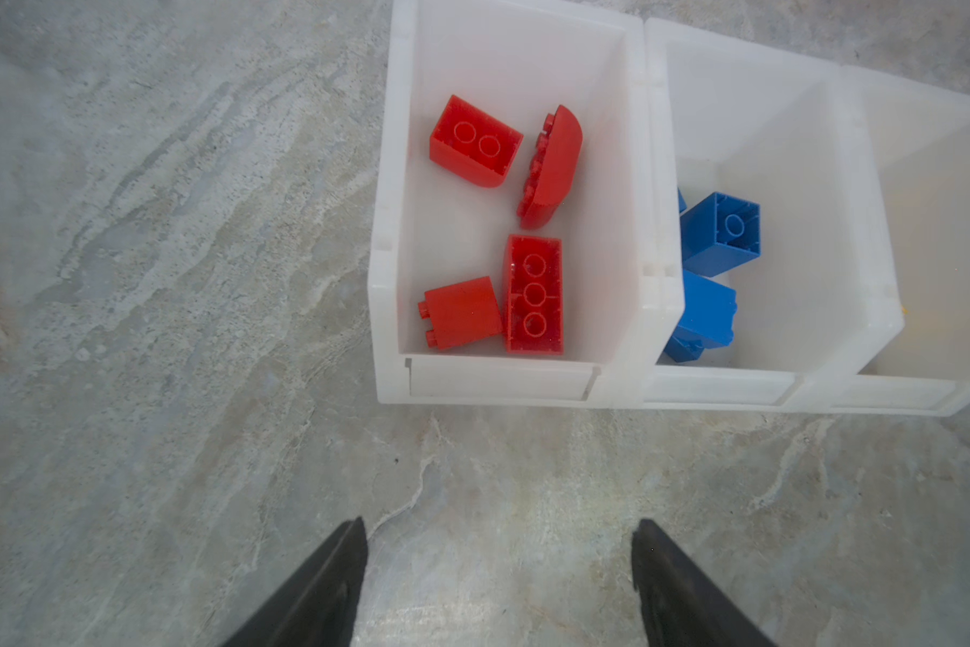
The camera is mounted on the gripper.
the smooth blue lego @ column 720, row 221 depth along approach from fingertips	15.6 cm
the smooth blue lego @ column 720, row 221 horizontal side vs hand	right
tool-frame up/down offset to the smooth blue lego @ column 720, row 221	up 4.3 cm
